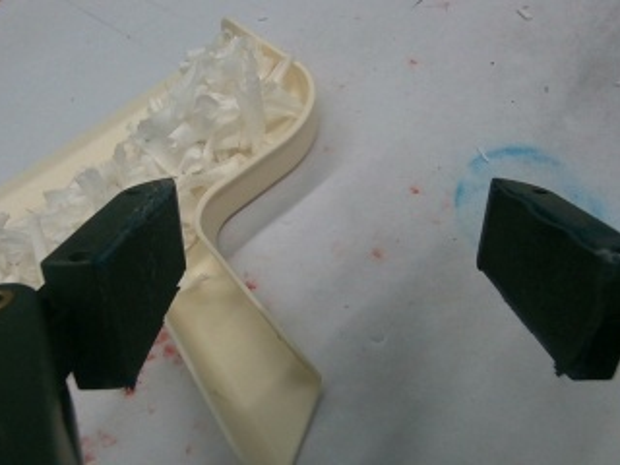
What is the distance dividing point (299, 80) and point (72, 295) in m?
0.13

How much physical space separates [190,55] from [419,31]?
0.352 ft

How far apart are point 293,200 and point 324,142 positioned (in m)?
0.03

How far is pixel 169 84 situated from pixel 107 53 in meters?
0.06

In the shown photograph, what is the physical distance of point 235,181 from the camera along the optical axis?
152 millimetres

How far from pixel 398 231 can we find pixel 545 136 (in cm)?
6.7

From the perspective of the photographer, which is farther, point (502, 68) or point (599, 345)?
point (502, 68)

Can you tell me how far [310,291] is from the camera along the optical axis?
141 millimetres

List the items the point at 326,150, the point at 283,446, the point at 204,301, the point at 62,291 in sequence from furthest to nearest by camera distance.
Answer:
the point at 326,150, the point at 204,301, the point at 283,446, the point at 62,291

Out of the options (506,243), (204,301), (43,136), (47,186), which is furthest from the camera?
(43,136)

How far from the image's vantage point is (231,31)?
198 mm

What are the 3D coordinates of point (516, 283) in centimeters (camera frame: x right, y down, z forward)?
(4.6, 1.1, 9.3)

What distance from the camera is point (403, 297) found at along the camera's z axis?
13.4cm

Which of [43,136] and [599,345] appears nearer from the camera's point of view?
[599,345]

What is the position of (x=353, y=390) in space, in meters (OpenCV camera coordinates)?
(0.013, 0.046, 0.122)

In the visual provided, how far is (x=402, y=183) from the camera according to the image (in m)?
0.16

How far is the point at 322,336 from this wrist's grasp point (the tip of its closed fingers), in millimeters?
45

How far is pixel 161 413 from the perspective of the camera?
130 mm

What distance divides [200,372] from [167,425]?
0.02 m

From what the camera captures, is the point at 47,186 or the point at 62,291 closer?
the point at 62,291

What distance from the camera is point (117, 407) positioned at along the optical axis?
0.13m

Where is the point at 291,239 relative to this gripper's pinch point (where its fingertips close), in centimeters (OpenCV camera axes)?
(-1.1, 0.7, 4.6)

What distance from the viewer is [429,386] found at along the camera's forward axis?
0.12 meters

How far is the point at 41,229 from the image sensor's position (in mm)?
146

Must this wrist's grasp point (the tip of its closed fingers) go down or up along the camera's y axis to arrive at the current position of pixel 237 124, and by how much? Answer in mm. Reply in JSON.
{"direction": "up", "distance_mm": 36}

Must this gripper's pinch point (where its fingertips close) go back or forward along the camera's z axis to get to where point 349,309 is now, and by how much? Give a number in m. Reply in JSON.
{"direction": "forward", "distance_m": 0.028}

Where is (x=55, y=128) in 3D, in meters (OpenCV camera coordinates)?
(-0.133, -0.054, 0.219)
